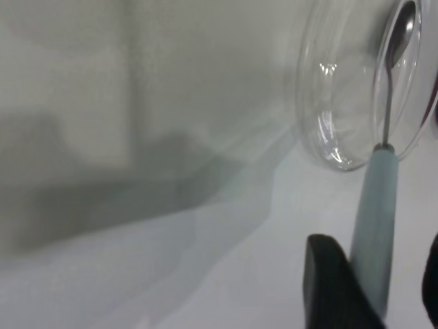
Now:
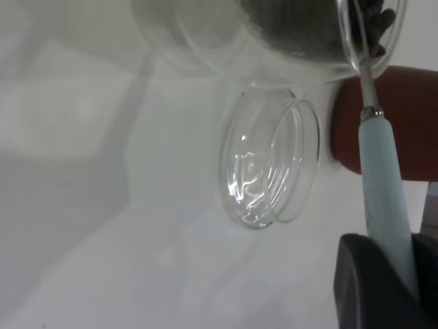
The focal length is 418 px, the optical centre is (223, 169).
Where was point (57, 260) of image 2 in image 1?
[4, 48]
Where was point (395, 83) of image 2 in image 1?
out of view
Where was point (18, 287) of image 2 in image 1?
out of view
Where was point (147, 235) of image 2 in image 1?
[178, 91]
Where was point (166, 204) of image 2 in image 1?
[216, 53]
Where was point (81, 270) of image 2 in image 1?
[52, 95]
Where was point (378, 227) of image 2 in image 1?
moved
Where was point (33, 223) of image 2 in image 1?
out of view
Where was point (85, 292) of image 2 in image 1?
[55, 140]
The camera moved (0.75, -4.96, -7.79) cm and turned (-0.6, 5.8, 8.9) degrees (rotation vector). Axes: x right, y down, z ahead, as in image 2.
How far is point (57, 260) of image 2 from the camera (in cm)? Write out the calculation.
Match in image 1: (4, 48)
Lens distortion: small
Corrected for the turn = (4, 48) rotated by (0.6, -5.8, -8.9) degrees = (-72, 77)
Parallax in y = 77 − 260 = -183 px
Pixels from centre = 77 − 169 = -92 px
Depth = (focal length × move down − pixels from centre × move ahead) / parallax = (418 × (-4.96) − (-92) × (-7.79)) / (-183) = (-2073.28 − 716.68) / (-183) = -2789.96 / (-183) = 15.2 cm
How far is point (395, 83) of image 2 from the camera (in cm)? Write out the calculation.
Match in image 1: out of view, so can't triangulate
Depth ≈ 31.7 cm
